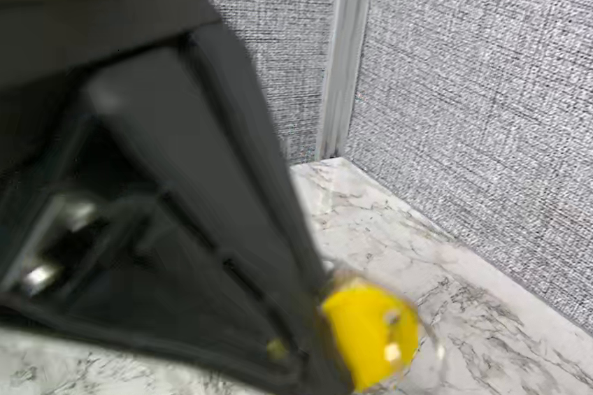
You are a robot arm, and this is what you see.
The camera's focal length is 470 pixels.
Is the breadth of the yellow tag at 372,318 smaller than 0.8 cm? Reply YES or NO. NO.
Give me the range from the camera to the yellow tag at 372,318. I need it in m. Approximately 0.104 m.
